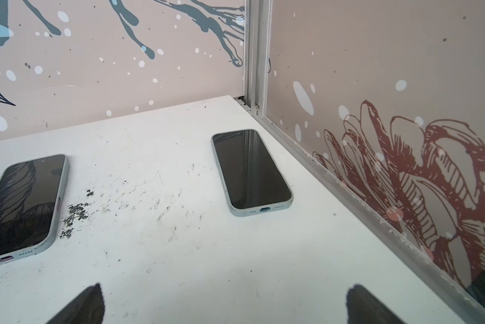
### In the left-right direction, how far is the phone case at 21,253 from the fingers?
left: 19 cm

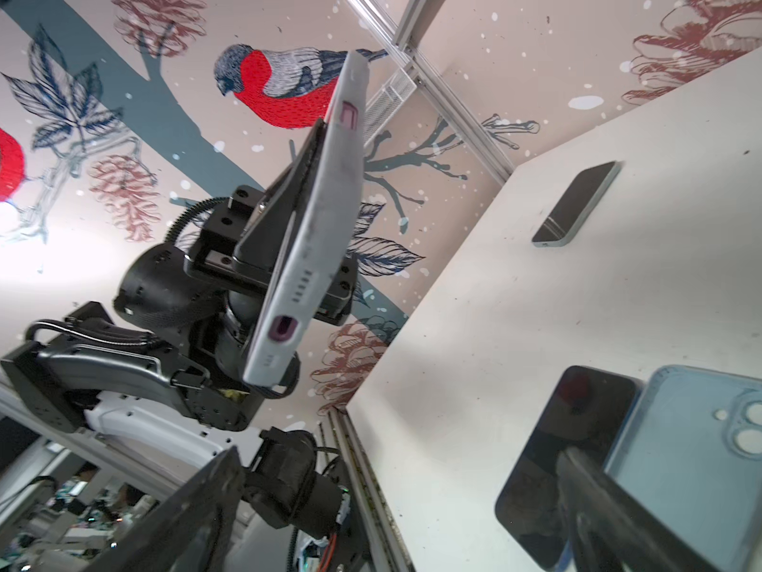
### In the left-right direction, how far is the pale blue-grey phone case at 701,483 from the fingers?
right: 18 cm

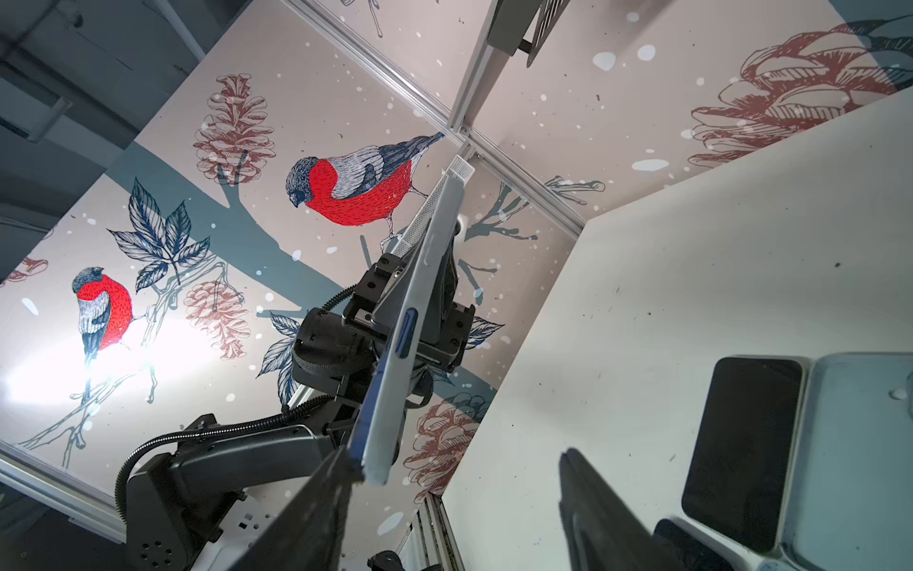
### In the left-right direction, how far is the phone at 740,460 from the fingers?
right: 24 cm

